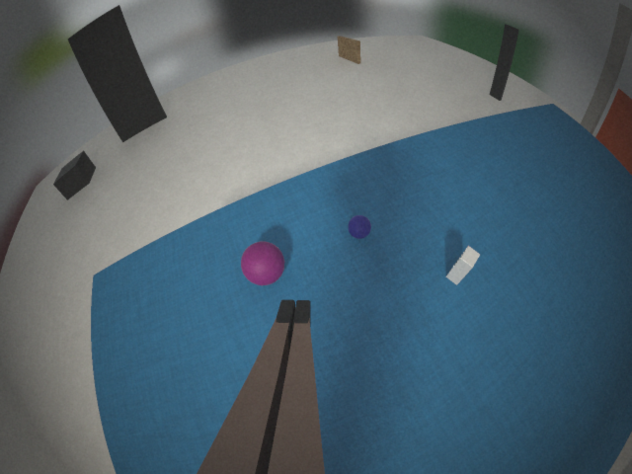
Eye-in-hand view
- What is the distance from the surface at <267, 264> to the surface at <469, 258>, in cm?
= 24
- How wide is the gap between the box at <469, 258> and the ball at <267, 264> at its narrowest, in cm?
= 22
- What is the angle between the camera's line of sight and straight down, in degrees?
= 34
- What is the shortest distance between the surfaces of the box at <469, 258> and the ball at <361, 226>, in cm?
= 12
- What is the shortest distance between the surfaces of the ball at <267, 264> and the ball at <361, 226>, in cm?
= 10
